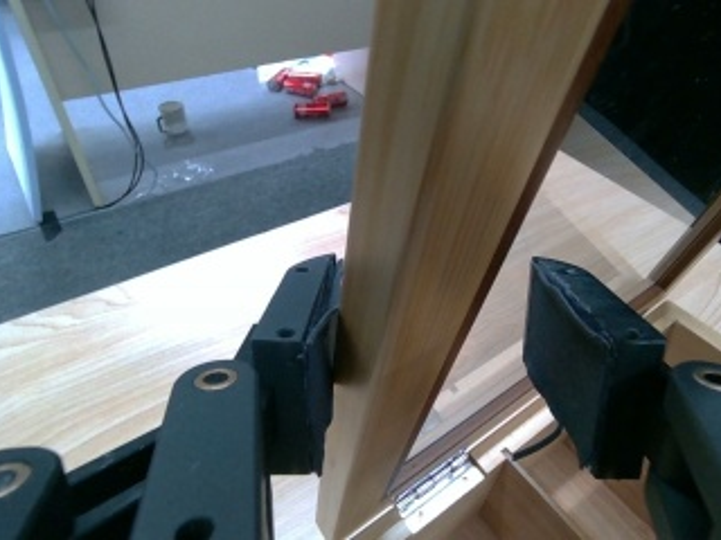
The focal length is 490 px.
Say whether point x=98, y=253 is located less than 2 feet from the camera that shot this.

Nope.

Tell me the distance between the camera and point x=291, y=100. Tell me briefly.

7.1 feet.

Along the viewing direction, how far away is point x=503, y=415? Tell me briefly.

0.7 feet.

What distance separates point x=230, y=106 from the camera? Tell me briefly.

Maybe 6.8 feet.

